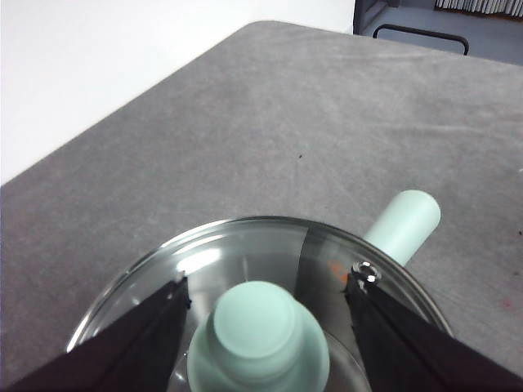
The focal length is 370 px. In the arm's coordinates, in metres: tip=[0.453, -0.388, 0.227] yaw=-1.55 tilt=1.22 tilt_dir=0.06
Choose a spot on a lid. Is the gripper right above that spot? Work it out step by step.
Lid: pixel (306, 256)
Spot straight below the gripper: (270, 285)
Gap right in the picture ≈ 0.014 m
Gap up in the picture ≈ 0.055 m
Picture right, in the arm's axes = (cos(yaw), sin(yaw)) = (cos(-1.55), sin(-1.55)) = (0.021, -1.000)
Picture up, in the arm's axes = (-sin(yaw), cos(yaw)) = (1.000, 0.021)
Move = gap right × picture right + gap up × picture up = 0.014 × (0.021, -1.000) + 0.055 × (1.000, 0.021) = (0.055, -0.013) m
Target = tip + move = (0.453, -0.388) + (0.055, -0.013) = (0.508, -0.401) m
Length of the move = √(0.055² + (-0.013)²) = 0.057 m
Lined up (within 0.02 m)? 0.057 ≥ 0.02, so no
